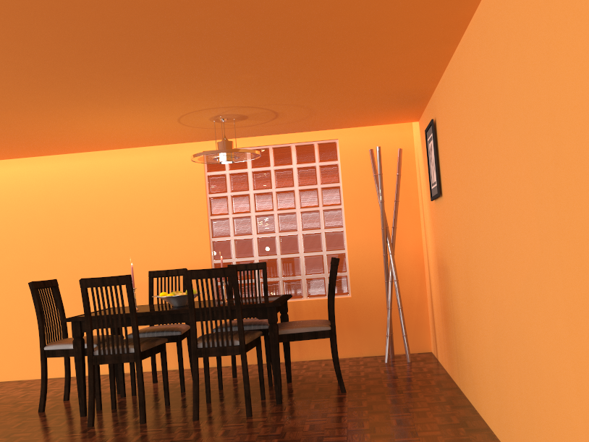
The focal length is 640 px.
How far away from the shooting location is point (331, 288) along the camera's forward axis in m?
3.82

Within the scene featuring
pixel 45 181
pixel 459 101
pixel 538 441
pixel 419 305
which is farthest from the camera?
pixel 45 181

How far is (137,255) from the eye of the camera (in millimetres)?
5163

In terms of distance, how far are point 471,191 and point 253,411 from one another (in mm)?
1681

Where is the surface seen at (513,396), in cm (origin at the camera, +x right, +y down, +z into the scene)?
(81, 65, 233)

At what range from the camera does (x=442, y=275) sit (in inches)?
157

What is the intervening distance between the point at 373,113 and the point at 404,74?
35.5 inches

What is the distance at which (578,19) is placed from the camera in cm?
143

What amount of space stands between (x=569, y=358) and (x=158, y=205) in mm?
3974

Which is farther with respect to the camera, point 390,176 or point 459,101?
point 390,176

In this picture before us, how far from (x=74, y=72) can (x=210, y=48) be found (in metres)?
0.65

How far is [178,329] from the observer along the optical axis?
166 inches

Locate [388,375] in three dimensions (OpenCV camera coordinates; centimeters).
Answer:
(62, 101, 418)

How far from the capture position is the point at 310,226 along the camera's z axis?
5.06m

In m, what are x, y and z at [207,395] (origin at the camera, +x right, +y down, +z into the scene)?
(-0.52, 1.03, 3.80)

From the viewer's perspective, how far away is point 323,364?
4787 mm

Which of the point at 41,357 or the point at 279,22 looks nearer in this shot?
the point at 279,22

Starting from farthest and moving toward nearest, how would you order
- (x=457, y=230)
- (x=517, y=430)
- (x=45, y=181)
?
1. (x=45, y=181)
2. (x=457, y=230)
3. (x=517, y=430)

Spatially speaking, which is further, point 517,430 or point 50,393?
point 50,393

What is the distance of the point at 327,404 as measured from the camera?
3527 millimetres

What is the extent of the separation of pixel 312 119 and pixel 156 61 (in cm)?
162

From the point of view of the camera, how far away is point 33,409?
4052 mm

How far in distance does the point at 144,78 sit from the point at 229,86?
0.45 m
